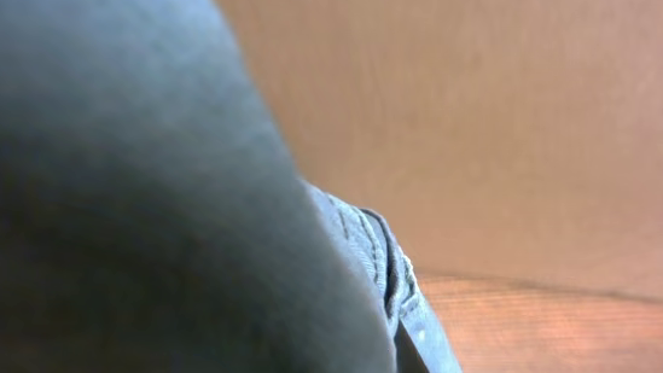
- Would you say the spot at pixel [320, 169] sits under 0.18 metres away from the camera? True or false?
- false
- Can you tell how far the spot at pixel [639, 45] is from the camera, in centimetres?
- 22.2 centimetres
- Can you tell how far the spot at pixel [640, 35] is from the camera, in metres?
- 0.217 metres
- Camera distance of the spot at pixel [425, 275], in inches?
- 17.9 inches
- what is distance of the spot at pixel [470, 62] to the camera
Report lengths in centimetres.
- 22.8 centimetres
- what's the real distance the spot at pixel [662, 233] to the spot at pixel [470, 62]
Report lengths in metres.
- 0.358 metres
